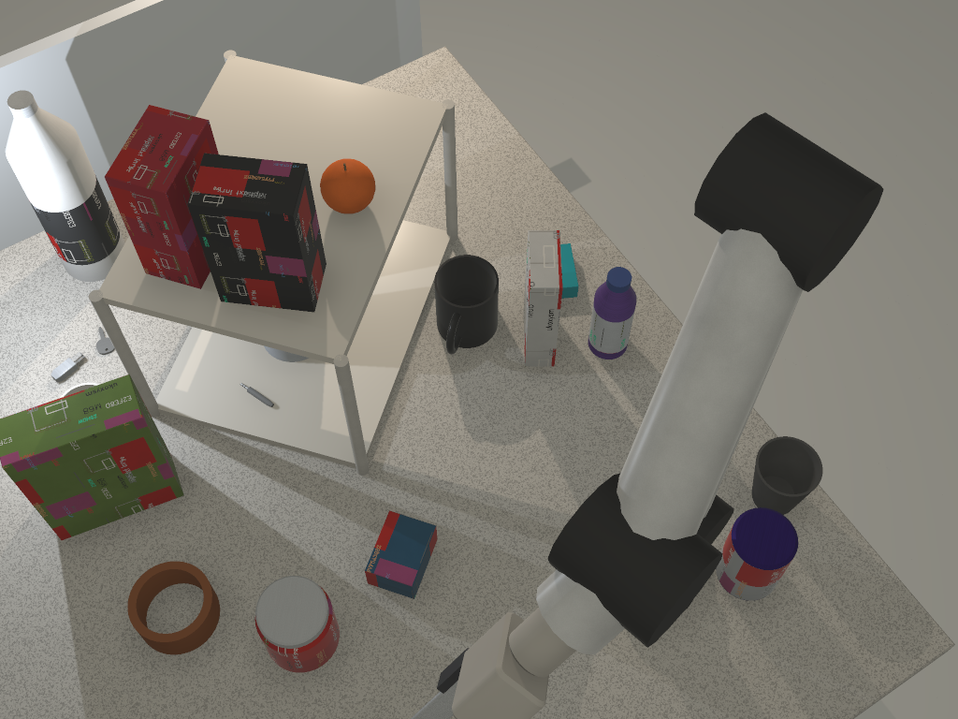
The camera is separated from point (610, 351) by 5.1 ft.
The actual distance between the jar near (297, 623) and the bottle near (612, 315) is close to 1.7 ft.
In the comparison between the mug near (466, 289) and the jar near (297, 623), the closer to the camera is the jar.
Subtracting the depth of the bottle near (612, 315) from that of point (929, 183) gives 3.3 ft.
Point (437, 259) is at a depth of 5.3 ft.
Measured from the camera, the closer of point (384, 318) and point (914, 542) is point (384, 318).
